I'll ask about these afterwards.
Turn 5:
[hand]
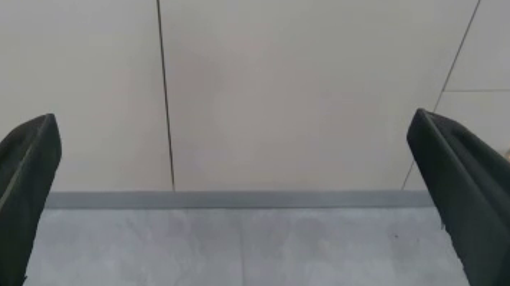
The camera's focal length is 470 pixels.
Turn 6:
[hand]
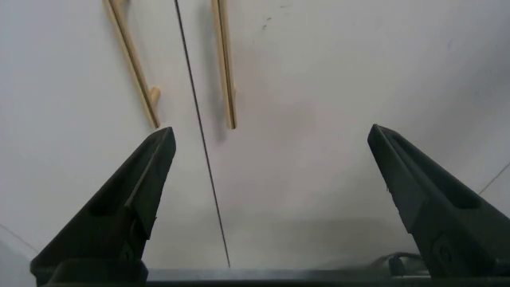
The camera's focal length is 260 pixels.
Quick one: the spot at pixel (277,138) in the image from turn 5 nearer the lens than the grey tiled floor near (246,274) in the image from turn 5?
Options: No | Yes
Yes
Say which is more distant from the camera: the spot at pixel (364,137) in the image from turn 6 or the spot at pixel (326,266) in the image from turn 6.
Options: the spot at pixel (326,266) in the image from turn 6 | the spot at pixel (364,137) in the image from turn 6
the spot at pixel (326,266) in the image from turn 6
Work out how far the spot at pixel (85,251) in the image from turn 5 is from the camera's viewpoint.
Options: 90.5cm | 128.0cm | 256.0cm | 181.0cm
90.5cm
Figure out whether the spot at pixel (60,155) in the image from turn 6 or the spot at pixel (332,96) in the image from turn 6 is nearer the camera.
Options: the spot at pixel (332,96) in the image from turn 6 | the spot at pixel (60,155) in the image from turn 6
the spot at pixel (332,96) in the image from turn 6
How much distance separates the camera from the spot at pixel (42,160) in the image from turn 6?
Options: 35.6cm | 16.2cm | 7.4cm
35.6cm
